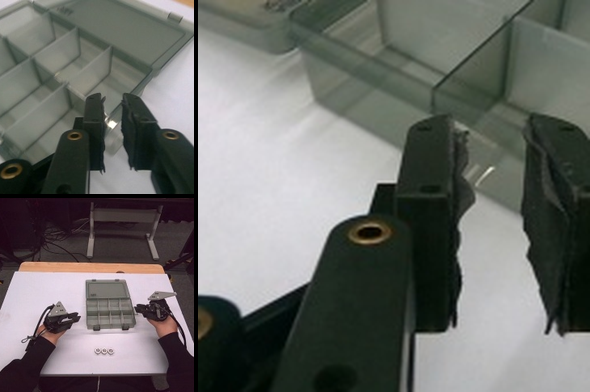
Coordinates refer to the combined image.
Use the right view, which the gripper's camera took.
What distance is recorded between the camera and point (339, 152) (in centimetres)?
19.3

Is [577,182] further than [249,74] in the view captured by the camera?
No

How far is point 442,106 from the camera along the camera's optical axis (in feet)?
0.50

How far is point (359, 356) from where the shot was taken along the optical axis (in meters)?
0.05

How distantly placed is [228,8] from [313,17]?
8.6 centimetres

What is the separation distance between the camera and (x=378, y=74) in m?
0.16

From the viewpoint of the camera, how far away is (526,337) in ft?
0.47

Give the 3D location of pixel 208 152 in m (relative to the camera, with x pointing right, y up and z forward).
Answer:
(-0.069, 0.017, 0.197)

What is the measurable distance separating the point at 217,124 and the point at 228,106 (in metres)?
0.01

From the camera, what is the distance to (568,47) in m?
0.16

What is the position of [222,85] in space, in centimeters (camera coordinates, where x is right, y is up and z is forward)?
(-7.2, 4.7, 22.0)

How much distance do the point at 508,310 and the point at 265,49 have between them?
0.14m

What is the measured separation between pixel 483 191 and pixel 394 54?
0.09m

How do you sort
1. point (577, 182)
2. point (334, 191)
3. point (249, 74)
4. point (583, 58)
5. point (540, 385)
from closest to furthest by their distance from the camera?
point (577, 182) → point (540, 385) → point (583, 58) → point (334, 191) → point (249, 74)

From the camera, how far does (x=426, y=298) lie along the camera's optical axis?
82mm

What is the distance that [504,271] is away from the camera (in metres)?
0.16
